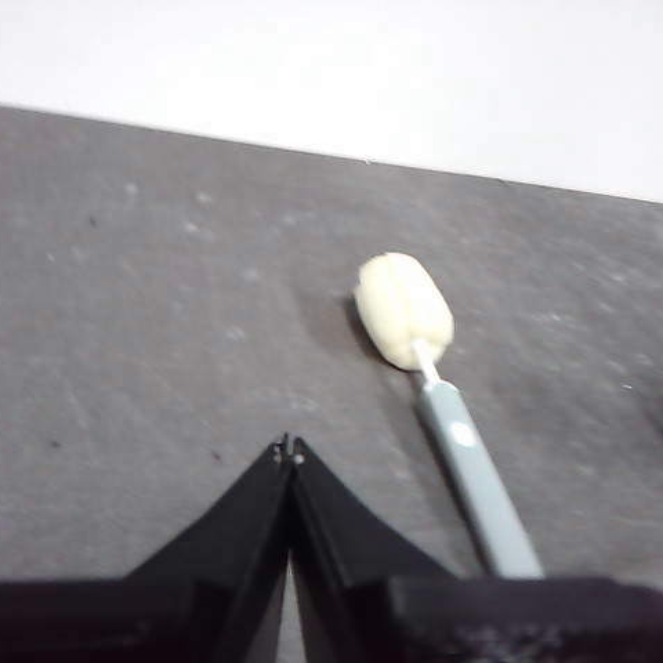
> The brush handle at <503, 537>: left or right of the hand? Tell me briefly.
Looks like right.
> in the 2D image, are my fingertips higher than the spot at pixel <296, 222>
No.
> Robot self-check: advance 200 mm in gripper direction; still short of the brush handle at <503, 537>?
no
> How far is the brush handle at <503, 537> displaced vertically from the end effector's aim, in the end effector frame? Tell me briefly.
Nudge it 108 mm down.
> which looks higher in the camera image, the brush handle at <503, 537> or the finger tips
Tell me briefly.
In the camera image, the finger tips appear higher than the brush handle at <503, 537>.
